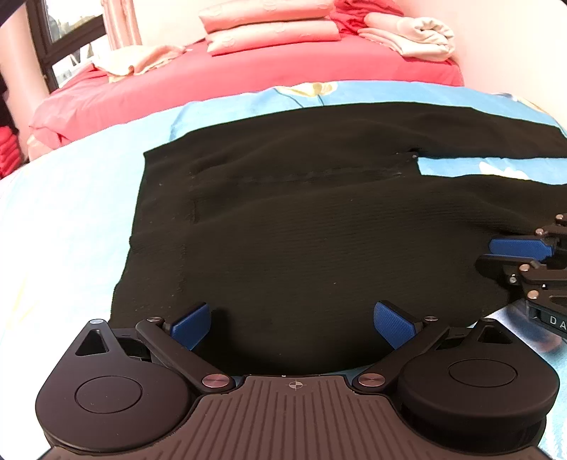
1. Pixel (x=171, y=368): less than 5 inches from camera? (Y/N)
Y
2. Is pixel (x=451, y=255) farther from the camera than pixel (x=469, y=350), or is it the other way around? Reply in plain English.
I think pixel (x=451, y=255).
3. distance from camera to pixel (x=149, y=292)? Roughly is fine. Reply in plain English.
7 inches, roughly.
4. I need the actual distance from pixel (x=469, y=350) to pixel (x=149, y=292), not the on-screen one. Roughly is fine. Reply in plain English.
roughly 8 inches
